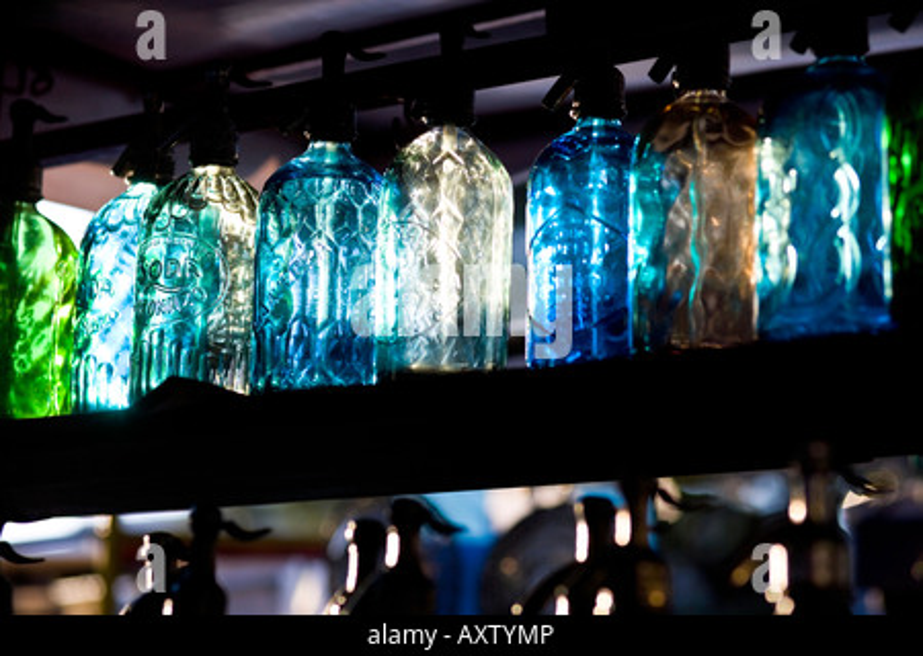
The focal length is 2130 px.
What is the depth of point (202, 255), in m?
1.892
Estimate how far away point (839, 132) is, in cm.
159.1
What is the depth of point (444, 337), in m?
1.737
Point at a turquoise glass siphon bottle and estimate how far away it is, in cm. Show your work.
Location: (318, 255)
Endpoints: (306, 386), (339, 37)
Apparent size = sqrt((339 - 306)**2 + (386 - 37)**2) = 351 px
Actual size ~ 30.0 cm
Depth = focal length * actual size / apparent size = 2130 * 30.0 / 351 = 182.1 cm
